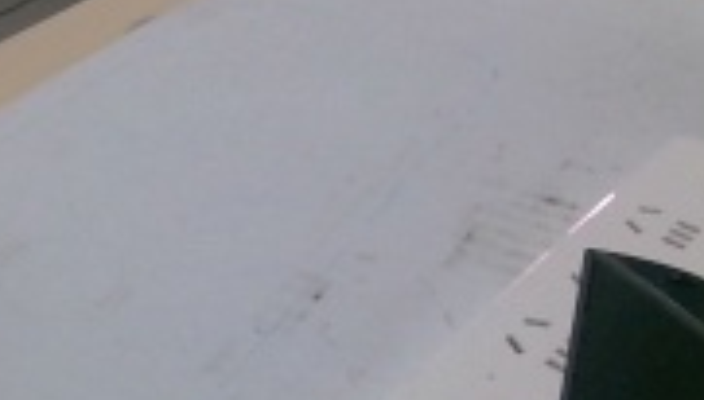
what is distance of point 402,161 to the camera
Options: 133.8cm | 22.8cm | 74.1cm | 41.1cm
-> 41.1cm
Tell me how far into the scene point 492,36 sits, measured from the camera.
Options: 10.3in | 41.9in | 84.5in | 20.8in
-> 20.8in
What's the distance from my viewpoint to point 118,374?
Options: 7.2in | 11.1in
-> 11.1in
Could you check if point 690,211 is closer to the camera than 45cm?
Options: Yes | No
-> Yes
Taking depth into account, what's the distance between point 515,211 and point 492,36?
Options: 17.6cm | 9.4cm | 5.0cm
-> 17.6cm
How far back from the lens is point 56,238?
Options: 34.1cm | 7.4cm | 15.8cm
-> 34.1cm
